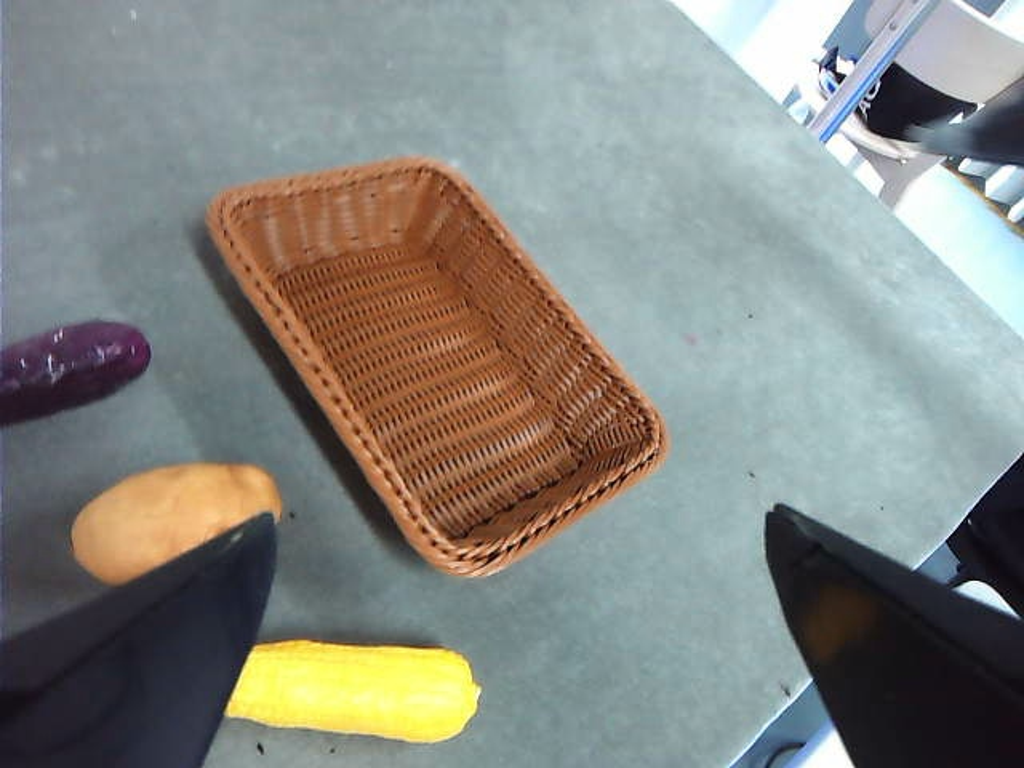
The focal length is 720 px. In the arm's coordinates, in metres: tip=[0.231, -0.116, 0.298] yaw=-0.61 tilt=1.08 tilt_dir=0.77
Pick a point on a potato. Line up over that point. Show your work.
Potato: pixel (165, 511)
Where the gripper would land: below the picture
Offset right in the picture ~ -0.101 m
Offset up in the picture ~ 0.110 m
Picture right, in the arm's axes = (cos(yaw), sin(yaw)) = (cos(-0.61), sin(-0.61)) = (0.820, -0.573)
Picture up, in the arm's axes = (-sin(yaw), cos(yaw)) = (0.573, 0.820)
Move = offset right * picture right + offset up * picture up = -0.101 * (0.820, -0.573) + 0.110 * (0.573, 0.820) = (-0.020, 0.148) m
Target = tip + move = (0.231, -0.116) + (-0.020, 0.148) = (0.211, 0.032) m
Length of the move = sqrt((-0.020)**2 + 0.148**2) = 0.149 m
Already lined up (within 0.02 m)? 0.149 >= 0.02, so no
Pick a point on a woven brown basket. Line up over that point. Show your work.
Woven brown basket: pixel (482, 408)
Where the gripper would land: below the picture
Offset right in the picture ~ 0.063 m
Offset up in the picture ~ 0.247 m
Picture right, in the arm's axes = (cos(yaw), sin(yaw)) = (cos(-0.61), sin(-0.61)) = (0.820, -0.573)
Picture up, in the arm's axes = (-sin(yaw), cos(yaw)) = (0.573, 0.820)
Move = offset right * picture right + offset up * picture up = 0.063 * (0.820, -0.573) + 0.247 * (0.573, 0.820) = (0.193, 0.166) m
Target = tip + move = (0.231, -0.116) + (0.193, 0.166) = (0.424, 0.050) m
Length of the move = sqrt(0.193**2 + 0.166**2) = 0.255 m
Already lined up (within 0.02 m)? 0.255 >= 0.02, so no
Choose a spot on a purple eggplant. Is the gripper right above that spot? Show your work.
Purple eggplant: pixel (69, 367)
Where the gripper would land: below the picture
Offset right in the picture ~ -0.174 m
Offset up in the picture ~ 0.195 m
Picture right, in the arm's axes = (cos(yaw), sin(yaw)) = (cos(-0.61), sin(-0.61)) = (0.820, -0.573)
Picture up, in the arm's axes = (-sin(yaw), cos(yaw)) = (0.573, 0.820)
Move = offset right * picture right + offset up * picture up = -0.174 * (0.820, -0.573) + 0.195 * (0.573, 0.820) = (-0.031, 0.260) m
Target = tip + move = (0.231, -0.116) + (-0.031, 0.260) = (0.200, 0.144) m
Length of the move = sqrt((-0.031)**2 + 0.260**2) = 0.262 m
Lined up (within 0.02 m)? 0.262 >= 0.02, so no
